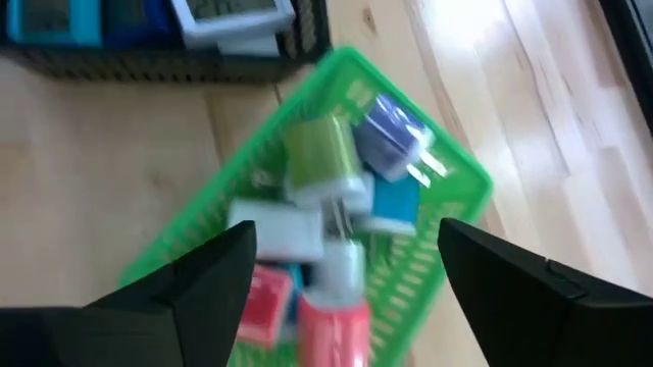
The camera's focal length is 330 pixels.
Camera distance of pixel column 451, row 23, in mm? 272 mm
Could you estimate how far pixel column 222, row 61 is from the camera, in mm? 166 mm
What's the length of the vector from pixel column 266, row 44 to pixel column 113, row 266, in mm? 147 mm
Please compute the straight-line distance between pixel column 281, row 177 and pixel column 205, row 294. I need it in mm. 106 mm
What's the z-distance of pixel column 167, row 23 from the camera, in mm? 168 mm
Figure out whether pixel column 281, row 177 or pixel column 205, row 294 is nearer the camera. pixel column 205, row 294
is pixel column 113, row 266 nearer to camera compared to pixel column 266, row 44 yes
